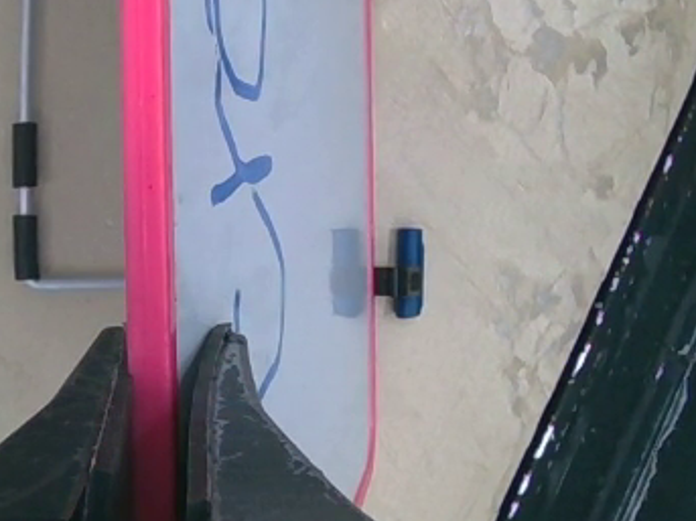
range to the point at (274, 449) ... 9.4 cm
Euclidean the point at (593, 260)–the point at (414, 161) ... 11.4 cm
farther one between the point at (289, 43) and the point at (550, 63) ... The point at (550, 63)
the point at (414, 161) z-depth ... 41.8 cm
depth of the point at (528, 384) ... 45.3 cm
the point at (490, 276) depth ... 44.0 cm
